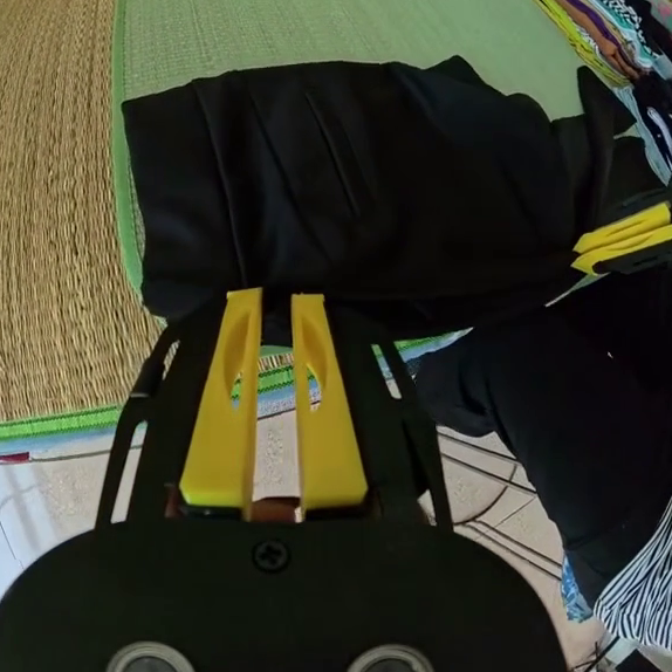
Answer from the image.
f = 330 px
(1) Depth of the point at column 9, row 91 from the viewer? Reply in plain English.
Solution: Roughly 22.2 centimeters from the viewpoint.
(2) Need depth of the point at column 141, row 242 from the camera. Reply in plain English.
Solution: About 27.9 centimeters from the camera.
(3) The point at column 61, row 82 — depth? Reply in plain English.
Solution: 25.2 centimeters or so.
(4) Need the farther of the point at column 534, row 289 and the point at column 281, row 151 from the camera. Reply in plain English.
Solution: That would be the point at column 534, row 289.
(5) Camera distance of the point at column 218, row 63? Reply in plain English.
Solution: Its depth is about 32.4 centimeters.
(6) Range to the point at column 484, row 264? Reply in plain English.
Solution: 38.7 centimeters or so.
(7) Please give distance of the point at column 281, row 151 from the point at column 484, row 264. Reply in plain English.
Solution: That's roughly 27.3 centimeters.
